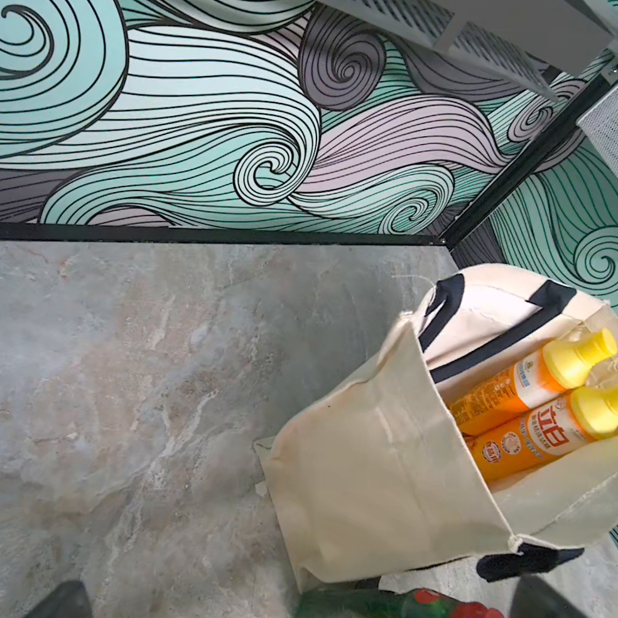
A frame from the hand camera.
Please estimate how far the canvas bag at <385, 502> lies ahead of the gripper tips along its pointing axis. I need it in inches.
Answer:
6.5 inches
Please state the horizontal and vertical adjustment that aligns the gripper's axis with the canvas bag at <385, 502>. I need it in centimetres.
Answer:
6.2 centimetres right and 14.2 centimetres down
